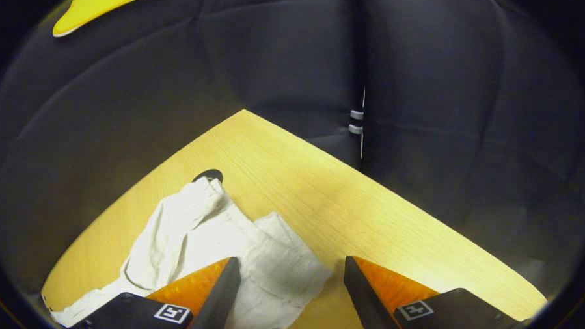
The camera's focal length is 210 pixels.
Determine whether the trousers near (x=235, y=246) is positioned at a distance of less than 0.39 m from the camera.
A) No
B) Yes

B

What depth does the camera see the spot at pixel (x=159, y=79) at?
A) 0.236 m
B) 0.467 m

A

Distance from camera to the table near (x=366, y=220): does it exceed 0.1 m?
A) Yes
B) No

A

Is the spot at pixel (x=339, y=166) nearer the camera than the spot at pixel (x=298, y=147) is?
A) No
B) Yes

B

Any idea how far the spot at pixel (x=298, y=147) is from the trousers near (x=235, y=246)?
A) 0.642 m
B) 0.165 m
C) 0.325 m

B

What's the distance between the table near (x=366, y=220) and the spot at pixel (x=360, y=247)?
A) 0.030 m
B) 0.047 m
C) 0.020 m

A

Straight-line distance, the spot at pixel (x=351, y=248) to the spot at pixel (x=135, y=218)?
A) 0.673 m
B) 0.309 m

B

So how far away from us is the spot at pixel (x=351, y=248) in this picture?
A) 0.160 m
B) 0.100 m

A

